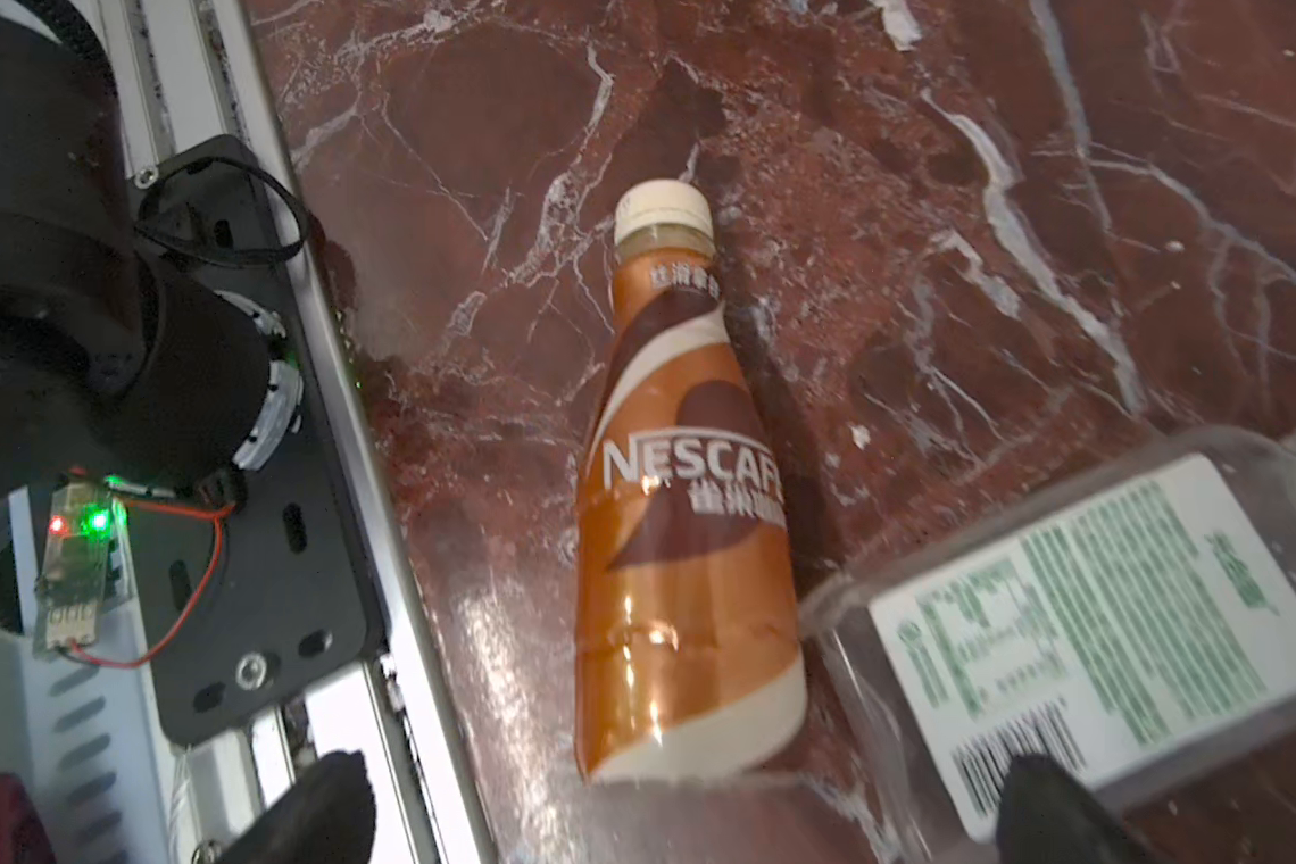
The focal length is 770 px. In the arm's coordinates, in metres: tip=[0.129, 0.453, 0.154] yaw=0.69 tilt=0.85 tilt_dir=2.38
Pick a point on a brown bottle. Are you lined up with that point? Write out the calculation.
Brown bottle: pixel (692, 696)
Going straight down, the gripper lands at: (716, 738)
Gap right in the image ≈ -0.004 m
Gap up in the image ≈ 0.007 m
Image right, in the arm's axes = (cos(yaw), sin(yaw)) = (cos(0.69), sin(0.69)) = (0.771, 0.637)
Image up, in the arm's axes = (-sin(yaw), cos(yaw)) = (-0.637, 0.771)
Move = gap right × image right + gap up × image up = -0.004 × (0.771, 0.637) + 0.007 × (-0.637, 0.771) = (-0.008, 0.003) m
New position = tip + move = (0.129, 0.453) + (-0.008, 0.003) = (0.121, 0.456) m
Distance to move = √((-0.008)² + 0.003²) = 0.009 m
Lined up (within 0.02 m)? 0.009 < 0.02, so yes
